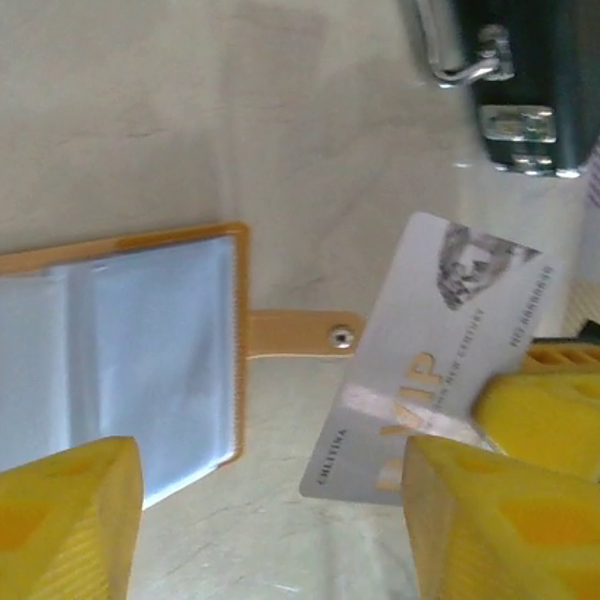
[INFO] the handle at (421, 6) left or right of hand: right
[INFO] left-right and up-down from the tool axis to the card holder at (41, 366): left: 68 millimetres / down: 34 millimetres
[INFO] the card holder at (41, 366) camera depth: 171 millimetres
